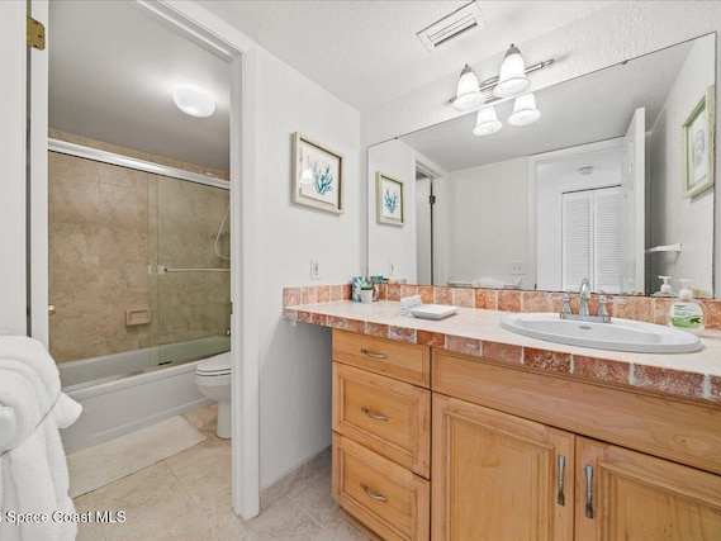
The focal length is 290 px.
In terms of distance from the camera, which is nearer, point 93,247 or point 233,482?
point 233,482

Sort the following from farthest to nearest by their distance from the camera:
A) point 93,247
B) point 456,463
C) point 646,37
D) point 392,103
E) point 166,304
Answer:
point 166,304 > point 93,247 > point 392,103 > point 646,37 > point 456,463

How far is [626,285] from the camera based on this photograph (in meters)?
1.13

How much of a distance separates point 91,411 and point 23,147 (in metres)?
1.70

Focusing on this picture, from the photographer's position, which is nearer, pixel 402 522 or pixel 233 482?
pixel 402 522

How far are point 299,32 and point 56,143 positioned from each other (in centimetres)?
203

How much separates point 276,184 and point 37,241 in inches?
33.6

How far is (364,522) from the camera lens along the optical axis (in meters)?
1.14

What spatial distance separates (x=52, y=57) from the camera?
148 cm

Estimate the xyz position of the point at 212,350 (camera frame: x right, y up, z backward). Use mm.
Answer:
(-1519, -815, -2960)

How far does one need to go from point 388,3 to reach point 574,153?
979 millimetres

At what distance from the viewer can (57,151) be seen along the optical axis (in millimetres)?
2089

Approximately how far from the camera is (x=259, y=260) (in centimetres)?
132

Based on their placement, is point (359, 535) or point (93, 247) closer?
point (359, 535)

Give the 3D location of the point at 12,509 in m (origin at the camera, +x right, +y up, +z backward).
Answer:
(-0.64, -0.44, -0.53)

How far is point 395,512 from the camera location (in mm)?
1059

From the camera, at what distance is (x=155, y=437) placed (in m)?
1.85

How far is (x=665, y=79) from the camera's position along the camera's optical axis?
106 cm

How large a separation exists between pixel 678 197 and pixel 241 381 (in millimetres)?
1855

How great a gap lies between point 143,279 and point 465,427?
301 cm

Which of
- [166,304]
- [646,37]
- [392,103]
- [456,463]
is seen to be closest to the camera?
[456,463]

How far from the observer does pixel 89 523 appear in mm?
1248

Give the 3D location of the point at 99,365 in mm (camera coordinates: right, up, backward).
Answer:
(-2193, -796, -2425)
